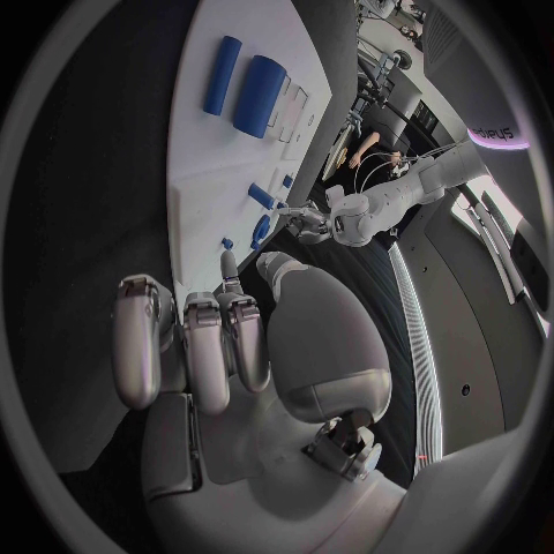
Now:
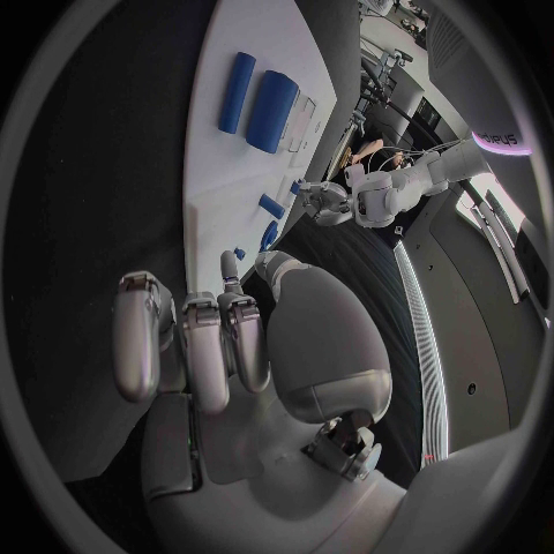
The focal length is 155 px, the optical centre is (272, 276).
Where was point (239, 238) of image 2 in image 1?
[228, 228]
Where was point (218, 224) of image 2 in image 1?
[204, 210]
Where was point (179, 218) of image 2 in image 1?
[163, 203]
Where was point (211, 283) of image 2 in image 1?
[198, 273]
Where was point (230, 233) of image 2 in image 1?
[217, 222]
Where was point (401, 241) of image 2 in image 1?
[396, 243]
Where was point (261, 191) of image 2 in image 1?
[250, 179]
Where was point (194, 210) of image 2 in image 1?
[178, 194]
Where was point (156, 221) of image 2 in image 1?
[139, 203]
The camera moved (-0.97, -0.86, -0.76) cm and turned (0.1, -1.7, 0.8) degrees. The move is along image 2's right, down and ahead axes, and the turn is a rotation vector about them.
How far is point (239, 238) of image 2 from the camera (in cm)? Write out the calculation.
In image 1: (228, 228)
Lens distortion: too large to triangulate
Depth ≈ 21.9 cm
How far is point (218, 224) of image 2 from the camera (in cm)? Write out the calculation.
In image 1: (204, 210)
Lens distortion: too large to triangulate
Depth ≈ 15.4 cm
